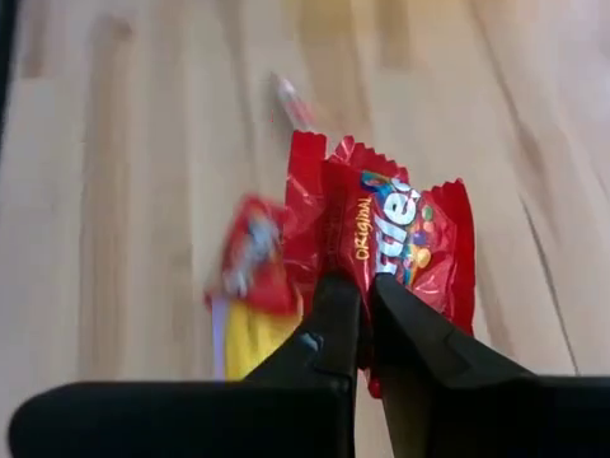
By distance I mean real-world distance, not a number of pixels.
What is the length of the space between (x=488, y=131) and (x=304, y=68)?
143 mm

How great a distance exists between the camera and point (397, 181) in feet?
0.38

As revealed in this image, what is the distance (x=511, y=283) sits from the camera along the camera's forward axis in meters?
0.25

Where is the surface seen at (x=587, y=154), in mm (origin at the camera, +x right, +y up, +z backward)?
(194, 51, -270)

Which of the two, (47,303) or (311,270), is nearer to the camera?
(311,270)

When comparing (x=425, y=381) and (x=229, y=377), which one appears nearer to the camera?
(x=425, y=381)

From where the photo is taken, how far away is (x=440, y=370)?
61mm

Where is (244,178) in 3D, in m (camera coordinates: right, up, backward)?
(-0.041, 0.034, -0.287)

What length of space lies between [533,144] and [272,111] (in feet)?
0.61

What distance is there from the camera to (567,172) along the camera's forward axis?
267 mm

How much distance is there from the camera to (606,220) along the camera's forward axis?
25.3cm

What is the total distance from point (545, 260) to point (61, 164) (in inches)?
13.17

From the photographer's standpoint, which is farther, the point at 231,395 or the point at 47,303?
the point at 47,303

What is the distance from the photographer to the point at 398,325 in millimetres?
79

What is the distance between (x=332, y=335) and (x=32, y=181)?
1.002 ft

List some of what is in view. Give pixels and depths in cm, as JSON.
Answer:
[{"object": "red packet", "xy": [392, 248], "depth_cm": 10.8}]

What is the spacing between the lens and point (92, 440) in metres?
0.04

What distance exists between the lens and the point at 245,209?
27.2cm
